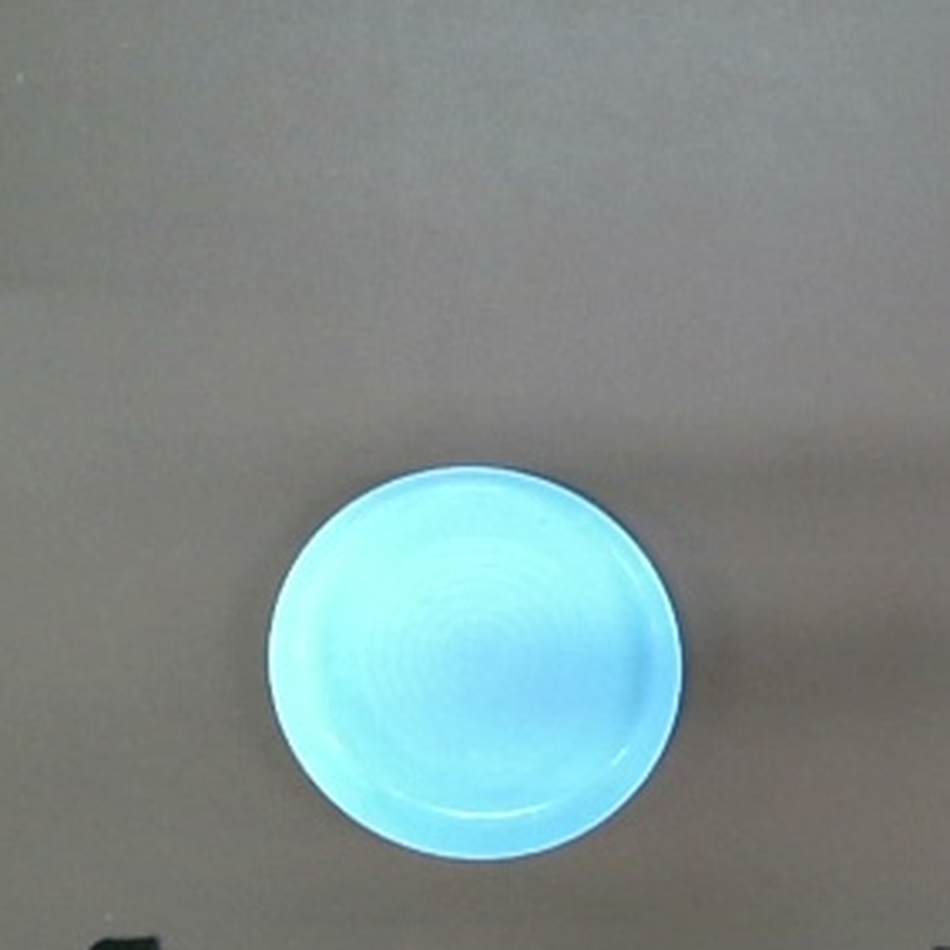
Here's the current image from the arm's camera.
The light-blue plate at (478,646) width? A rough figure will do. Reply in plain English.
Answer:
To fit around the light-blue plate at (478,646), the fingers should spread 7 inches.
